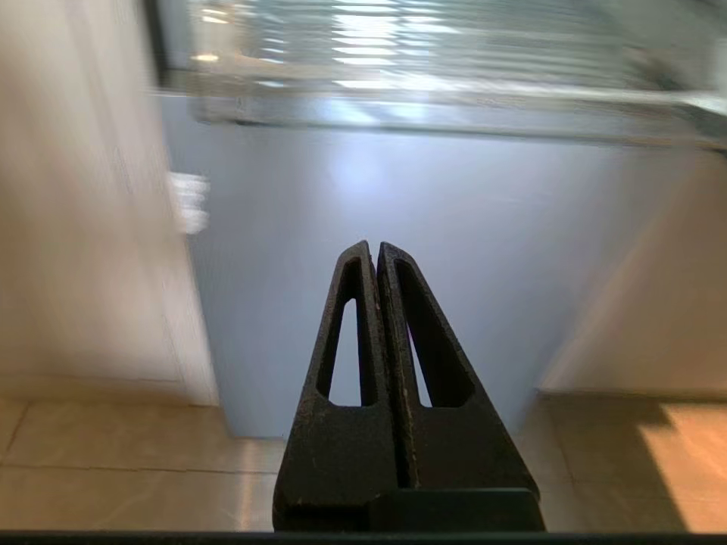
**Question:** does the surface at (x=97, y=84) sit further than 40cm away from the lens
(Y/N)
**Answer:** Y

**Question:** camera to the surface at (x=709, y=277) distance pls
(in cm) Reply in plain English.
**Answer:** Depth: 85.6cm.

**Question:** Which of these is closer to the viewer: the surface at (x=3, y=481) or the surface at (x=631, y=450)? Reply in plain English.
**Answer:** It looks like the surface at (x=3, y=481) is nearer.

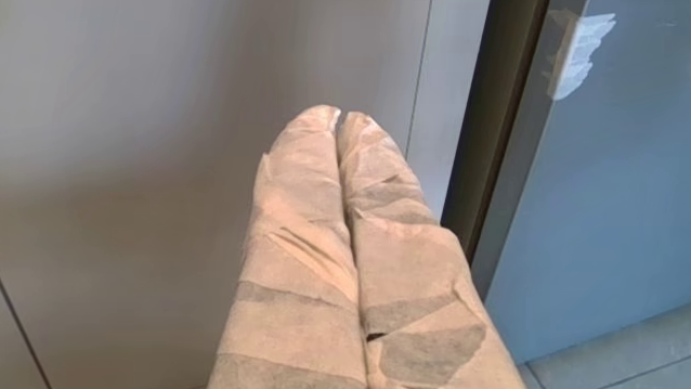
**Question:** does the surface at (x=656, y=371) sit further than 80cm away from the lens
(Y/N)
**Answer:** Y

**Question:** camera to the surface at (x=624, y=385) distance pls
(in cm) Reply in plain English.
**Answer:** Depth: 121.2cm.

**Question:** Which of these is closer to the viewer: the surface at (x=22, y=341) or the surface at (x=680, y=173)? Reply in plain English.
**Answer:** It looks like the surface at (x=22, y=341) is nearer.

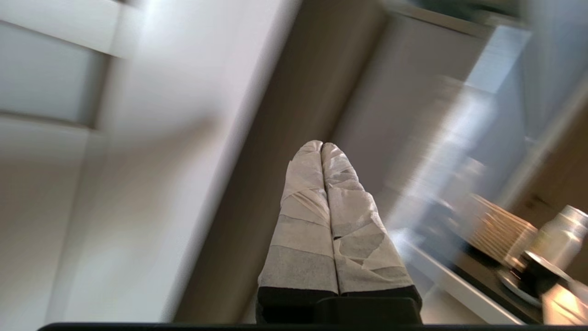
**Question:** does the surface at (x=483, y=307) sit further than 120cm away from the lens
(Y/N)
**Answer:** N

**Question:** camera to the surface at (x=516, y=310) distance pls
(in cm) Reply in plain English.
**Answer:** Depth: 66.6cm.

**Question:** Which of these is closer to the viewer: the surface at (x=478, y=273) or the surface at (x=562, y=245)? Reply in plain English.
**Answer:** It looks like the surface at (x=478, y=273) is nearer.

